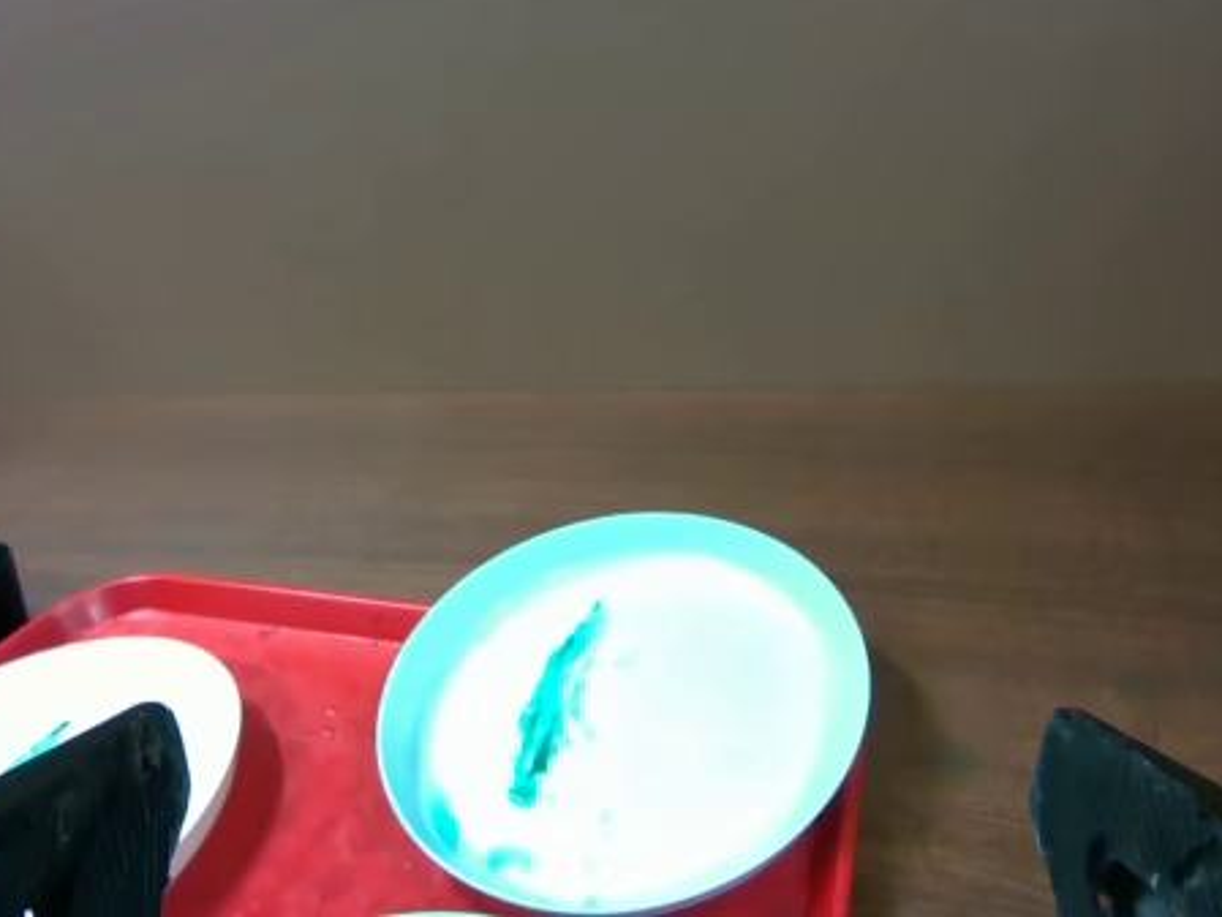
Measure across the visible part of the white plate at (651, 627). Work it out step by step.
Real size: about 18.0 cm
Edges: (379, 714), (866, 714)
Apparent size = 866 - 379 = 487 px
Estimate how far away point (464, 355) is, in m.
0.69
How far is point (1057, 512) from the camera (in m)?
0.45
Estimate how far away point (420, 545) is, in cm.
50.0
